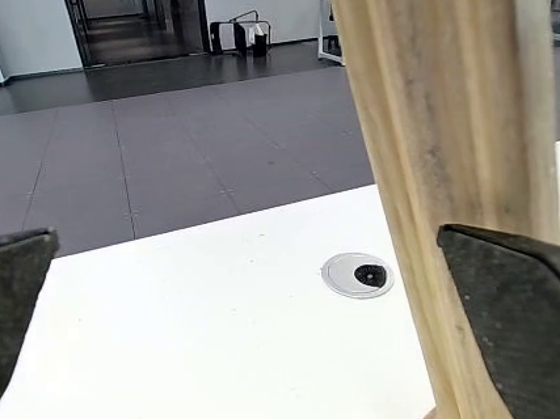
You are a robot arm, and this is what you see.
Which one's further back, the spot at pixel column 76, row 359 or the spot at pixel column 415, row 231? The spot at pixel column 76, row 359.
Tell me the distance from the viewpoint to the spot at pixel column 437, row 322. About 12.0 centimeters.
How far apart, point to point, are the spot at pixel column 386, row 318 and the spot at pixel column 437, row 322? About 16.5 centimeters.
